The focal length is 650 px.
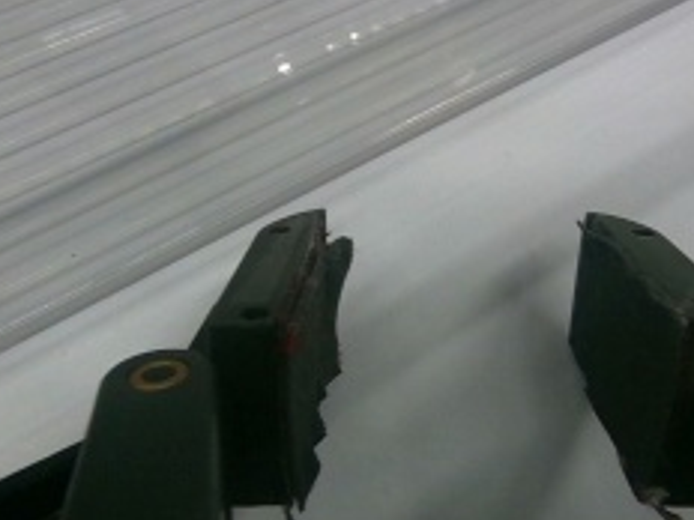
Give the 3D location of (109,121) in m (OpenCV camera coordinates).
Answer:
(-0.052, -0.031, 0.146)

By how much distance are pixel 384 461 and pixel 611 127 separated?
0.285ft

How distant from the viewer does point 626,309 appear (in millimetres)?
79

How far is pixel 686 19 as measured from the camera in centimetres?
15.3

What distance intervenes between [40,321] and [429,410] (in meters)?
0.073

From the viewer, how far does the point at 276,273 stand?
81 mm

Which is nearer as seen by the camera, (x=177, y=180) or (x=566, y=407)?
(x=566, y=407)

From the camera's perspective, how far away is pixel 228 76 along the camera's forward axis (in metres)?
0.151

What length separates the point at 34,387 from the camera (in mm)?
114

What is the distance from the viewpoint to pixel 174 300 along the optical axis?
0.401 feet

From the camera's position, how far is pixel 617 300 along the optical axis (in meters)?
0.082

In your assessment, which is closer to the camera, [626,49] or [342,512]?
[342,512]

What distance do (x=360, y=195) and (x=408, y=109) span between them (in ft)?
0.085

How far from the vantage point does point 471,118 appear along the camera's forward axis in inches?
5.58

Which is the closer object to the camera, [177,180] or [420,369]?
[420,369]

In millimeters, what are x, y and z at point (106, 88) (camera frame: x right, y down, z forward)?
(-54, -39, 151)

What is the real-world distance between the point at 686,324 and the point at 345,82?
10.3 centimetres

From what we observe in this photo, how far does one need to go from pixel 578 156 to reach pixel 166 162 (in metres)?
0.088

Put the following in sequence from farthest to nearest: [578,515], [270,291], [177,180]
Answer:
[177,180] > [578,515] > [270,291]

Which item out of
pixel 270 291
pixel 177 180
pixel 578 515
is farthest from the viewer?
pixel 177 180

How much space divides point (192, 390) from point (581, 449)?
0.070m

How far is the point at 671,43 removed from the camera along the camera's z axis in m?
0.150

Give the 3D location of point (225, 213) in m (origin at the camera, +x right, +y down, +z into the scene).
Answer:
(-0.024, -0.009, 0.132)
